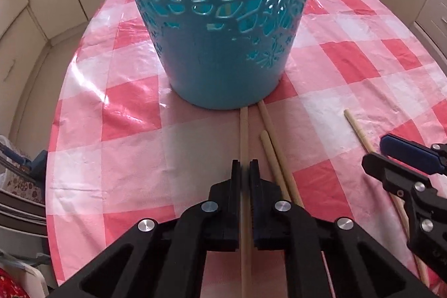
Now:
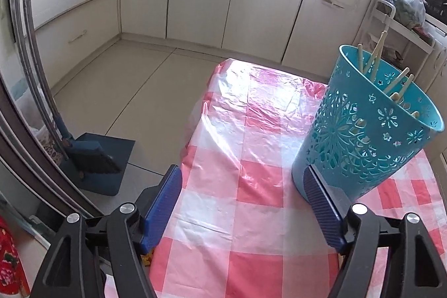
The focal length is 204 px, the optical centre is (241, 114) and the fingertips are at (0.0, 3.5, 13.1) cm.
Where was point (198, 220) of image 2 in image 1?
[69, 183]
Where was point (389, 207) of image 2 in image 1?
[358, 80]
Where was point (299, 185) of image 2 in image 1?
[177, 87]
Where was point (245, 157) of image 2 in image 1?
[110, 84]
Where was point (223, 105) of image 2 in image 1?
[92, 42]
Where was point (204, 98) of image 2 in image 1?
[78, 47]
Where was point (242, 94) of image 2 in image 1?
[114, 21]
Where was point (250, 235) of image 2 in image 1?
[121, 184]
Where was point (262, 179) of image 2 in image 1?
[130, 101]
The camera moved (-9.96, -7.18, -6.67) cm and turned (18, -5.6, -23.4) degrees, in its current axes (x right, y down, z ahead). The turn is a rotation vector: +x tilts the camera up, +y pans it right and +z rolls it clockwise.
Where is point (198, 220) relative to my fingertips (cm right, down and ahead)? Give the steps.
In image 1: (69, 183)
Lens distortion: too large to triangulate
Estimated depth: about 17.5 cm
Right of the camera: about -4.2 cm
Down from the camera: about 10.3 cm
From the fingertips = (right, down, depth) - fingertips = (-4.2, 10.3, 17.5) - (0.0, 3.5, 13.1) = (-4.2, 6.8, 4.4) cm
Is that point where the fingertips would close? no
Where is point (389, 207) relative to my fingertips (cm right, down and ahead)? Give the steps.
In image 1: (358, 80)
Lens distortion: too large to triangulate
Estimated depth: about 22.2 cm
Right of the camera: about 22.3 cm
Down from the camera: about 14.1 cm
From the fingertips = (right, down, depth) - fingertips = (22.3, 14.1, 22.2) - (0.0, 3.5, 13.1) = (22.3, 10.6, 9.1) cm
Is that point where the fingertips would close? no
